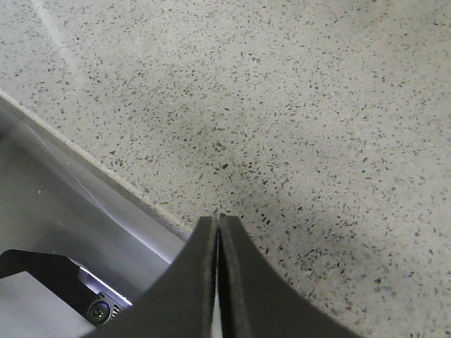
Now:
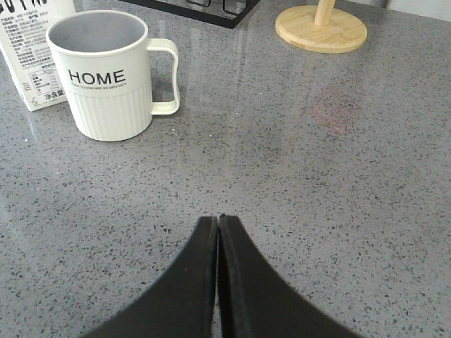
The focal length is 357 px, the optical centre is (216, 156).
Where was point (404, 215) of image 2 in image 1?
out of view
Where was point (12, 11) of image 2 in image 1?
out of view
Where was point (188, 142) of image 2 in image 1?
out of view
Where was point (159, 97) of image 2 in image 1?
out of view
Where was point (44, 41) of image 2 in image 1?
out of view
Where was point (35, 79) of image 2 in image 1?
out of view
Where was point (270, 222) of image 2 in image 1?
[380, 68]
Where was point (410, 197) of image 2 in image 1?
out of view
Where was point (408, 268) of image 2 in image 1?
out of view
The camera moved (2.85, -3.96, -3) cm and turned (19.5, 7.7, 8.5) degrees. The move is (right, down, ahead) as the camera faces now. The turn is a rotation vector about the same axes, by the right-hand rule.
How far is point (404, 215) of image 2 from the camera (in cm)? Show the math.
In image 1: out of view, so can't triangulate
Estimated depth ≈ 30.2 cm
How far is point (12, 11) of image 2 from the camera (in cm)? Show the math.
In image 1: out of view, so can't triangulate
Estimated depth ≈ 30.2 cm
